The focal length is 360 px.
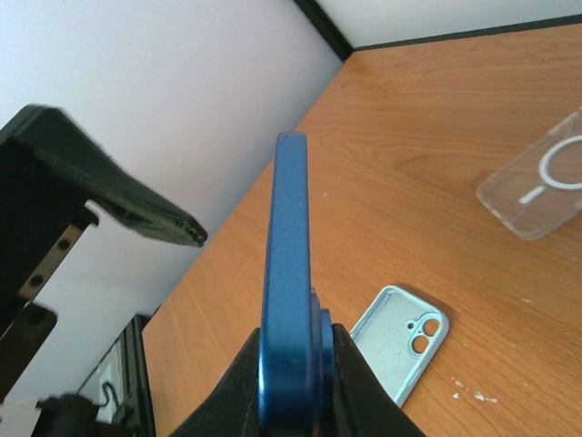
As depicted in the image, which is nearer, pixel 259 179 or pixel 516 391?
pixel 516 391

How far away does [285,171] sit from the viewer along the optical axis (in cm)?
7.6

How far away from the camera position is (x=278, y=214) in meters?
0.07

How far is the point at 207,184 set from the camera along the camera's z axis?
0.75 meters

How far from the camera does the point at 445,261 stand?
33.2 centimetres

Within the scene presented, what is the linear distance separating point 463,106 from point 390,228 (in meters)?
0.17

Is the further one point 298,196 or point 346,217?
point 346,217

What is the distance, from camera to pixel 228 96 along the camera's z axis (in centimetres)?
71.5

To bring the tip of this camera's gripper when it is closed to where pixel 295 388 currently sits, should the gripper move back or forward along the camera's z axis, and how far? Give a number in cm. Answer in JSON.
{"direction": "back", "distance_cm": 4.8}

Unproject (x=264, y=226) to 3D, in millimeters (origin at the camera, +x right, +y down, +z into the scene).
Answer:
(-44, 16, 598)

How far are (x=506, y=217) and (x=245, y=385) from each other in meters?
0.32

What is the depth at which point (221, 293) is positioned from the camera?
0.58 metres

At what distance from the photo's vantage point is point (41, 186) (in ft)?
0.50

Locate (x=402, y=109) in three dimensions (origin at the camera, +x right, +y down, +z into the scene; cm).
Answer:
(15.8, -15.1, 50.1)

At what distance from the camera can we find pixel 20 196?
143 mm

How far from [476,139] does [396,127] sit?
0.12m

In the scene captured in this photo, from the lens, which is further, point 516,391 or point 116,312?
point 116,312

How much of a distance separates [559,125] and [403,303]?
216 mm

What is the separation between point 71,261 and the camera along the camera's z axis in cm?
68.4

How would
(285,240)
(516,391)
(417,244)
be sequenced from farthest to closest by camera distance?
(417,244), (516,391), (285,240)

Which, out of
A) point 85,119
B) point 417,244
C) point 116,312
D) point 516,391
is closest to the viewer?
point 516,391

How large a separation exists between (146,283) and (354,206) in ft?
1.70

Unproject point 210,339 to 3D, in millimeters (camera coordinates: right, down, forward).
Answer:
(-120, 183, 530)

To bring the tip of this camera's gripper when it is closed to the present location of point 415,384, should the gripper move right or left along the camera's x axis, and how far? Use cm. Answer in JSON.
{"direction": "right", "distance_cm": 10.1}

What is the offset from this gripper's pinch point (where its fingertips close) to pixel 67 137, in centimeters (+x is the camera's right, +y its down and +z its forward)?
(-8.6, -6.3, 3.8)

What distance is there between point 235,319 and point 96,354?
1.484ft

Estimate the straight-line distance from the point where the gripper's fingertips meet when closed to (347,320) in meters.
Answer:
0.29
